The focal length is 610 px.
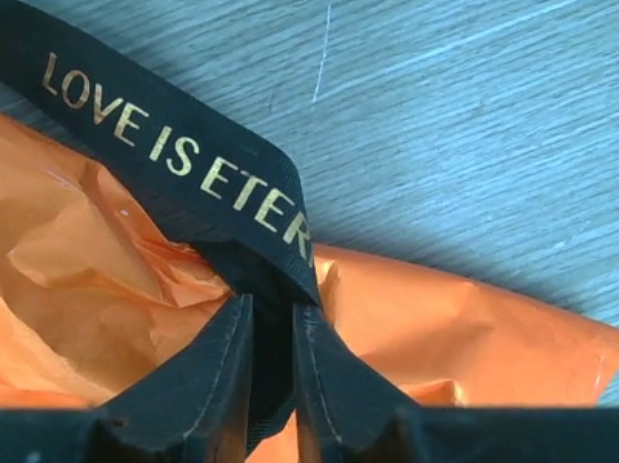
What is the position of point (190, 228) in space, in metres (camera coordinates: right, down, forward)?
(-0.032, -0.001, 0.159)

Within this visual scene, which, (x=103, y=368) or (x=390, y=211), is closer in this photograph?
(x=103, y=368)

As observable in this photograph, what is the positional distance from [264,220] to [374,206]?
5.1 cm

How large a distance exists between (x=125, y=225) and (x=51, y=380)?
4.3cm

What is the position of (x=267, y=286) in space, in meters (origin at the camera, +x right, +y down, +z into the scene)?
(-0.011, 0.014, 0.153)

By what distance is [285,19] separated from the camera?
0.175 metres

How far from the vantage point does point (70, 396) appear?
14.6 cm

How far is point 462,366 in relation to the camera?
174mm

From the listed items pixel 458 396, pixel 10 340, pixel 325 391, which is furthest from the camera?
pixel 458 396

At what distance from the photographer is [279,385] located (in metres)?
0.147

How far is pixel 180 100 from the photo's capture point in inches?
6.30

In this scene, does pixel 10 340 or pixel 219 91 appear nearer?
pixel 10 340

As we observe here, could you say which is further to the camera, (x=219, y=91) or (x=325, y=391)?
(x=219, y=91)

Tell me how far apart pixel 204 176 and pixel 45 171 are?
0.038 m

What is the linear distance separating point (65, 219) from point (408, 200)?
0.102 meters

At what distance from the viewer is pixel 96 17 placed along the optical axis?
0.169 m

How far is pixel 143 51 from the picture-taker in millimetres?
173

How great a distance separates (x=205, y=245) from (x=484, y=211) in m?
0.090

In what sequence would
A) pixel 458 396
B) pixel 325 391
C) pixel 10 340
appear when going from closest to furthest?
pixel 325 391
pixel 10 340
pixel 458 396

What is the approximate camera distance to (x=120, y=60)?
0.529 feet

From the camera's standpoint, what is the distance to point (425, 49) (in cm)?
18.1

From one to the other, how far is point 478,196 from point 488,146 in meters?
0.015

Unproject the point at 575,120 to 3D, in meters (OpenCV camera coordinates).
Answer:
(0.082, -0.034, 0.191)
